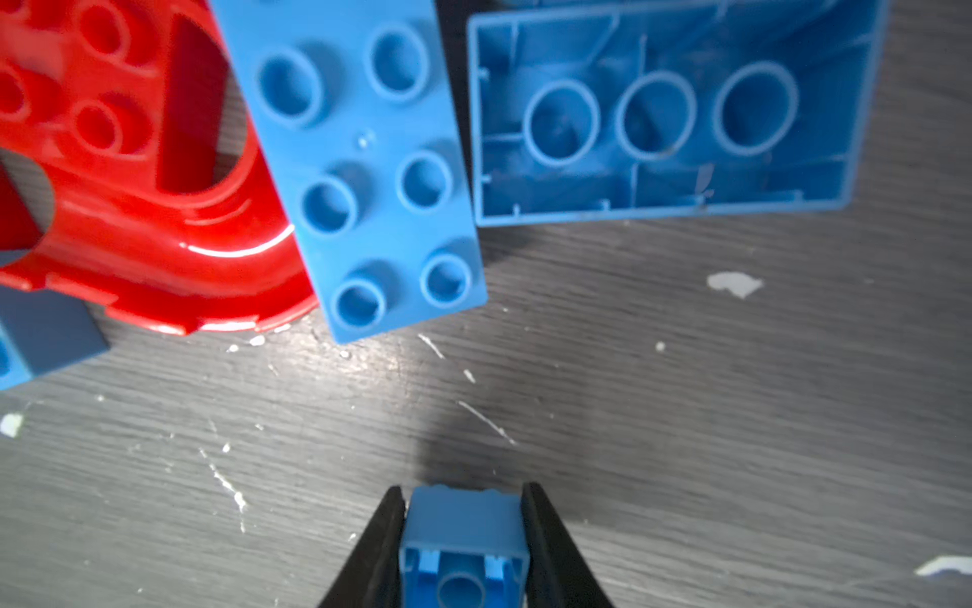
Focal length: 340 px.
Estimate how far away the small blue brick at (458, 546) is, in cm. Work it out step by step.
Real size ~ 2.8 cm
Edge pixels: (400, 546), (527, 546)
Apparent size = 527 - 400 = 127 px
Depth = focal length * real size / apparent size = 340 * 2.8 / 127 = 7.5 cm
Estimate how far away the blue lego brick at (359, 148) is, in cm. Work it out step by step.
Real size ~ 3.0 cm
Edge pixels: (271, 173), (455, 122)
Apparent size = sqrt((455 - 271)**2 + (173 - 122)**2) = 191 px
Depth = focal length * real size / apparent size = 340 * 3.0 / 191 = 5.3 cm
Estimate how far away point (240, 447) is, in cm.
10.9
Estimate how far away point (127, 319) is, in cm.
8.2
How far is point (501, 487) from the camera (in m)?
0.104
